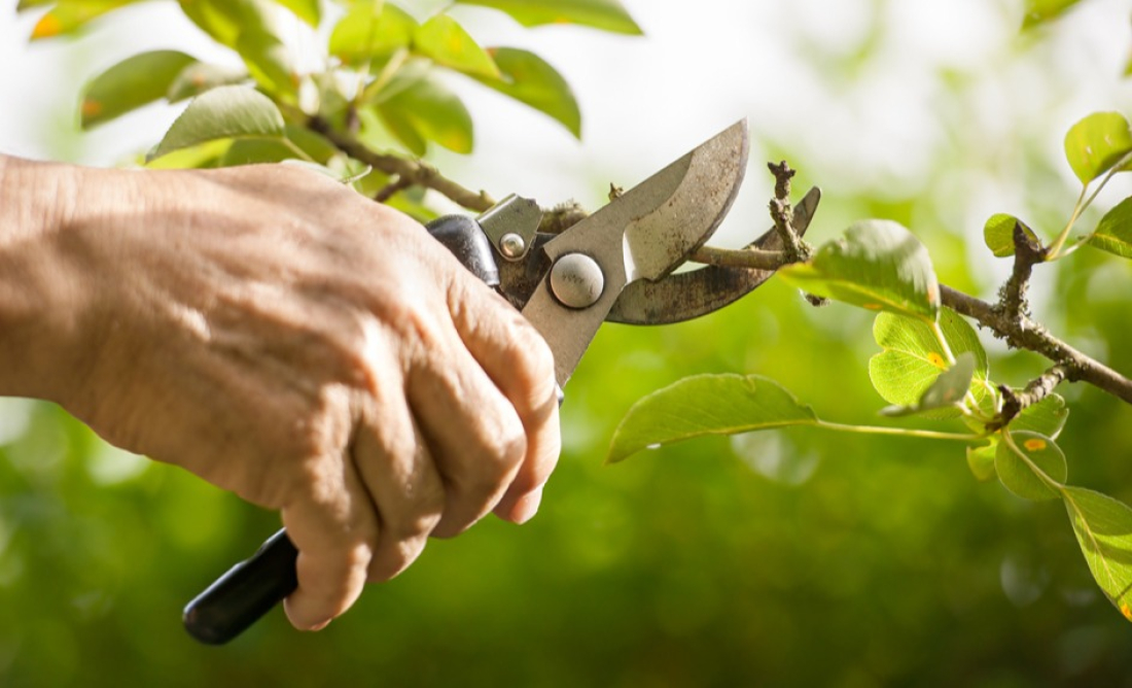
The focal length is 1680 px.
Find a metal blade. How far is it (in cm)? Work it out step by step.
Pixel: (638, 239)
Endpoints: (541, 332), (745, 135)
Size in the image = √((745 - 541)² + (332 - 135)²) = 284 px
True size ≈ 8.2 cm
Distance = focal length · true size / size in the image = 1680 · 8.2 / 284 = 48.5 cm
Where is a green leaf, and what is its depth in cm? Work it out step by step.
Pixel: (708, 413)
Endpoints: (617, 426), (807, 406)
Size in the image = √((807 - 617)² + (426 - 406)²) = 191 px
True size ≈ 5.1 cm
Distance = focal length · true size / size in the image = 1680 · 5.1 / 191 = 44.9 cm
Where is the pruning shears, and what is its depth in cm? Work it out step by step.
Pixel: (561, 303)
Endpoints: (184, 616), (746, 148)
Size in the image = √((746 - 184)² + (616 - 148)²) = 731 px
True size ≈ 21.1 cm
Distance = focal length · true size / size in the image = 1680 · 21.1 / 731 = 48.5 cm
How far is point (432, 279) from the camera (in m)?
0.435
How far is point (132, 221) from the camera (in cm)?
41.4
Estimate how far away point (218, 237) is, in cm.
41.9
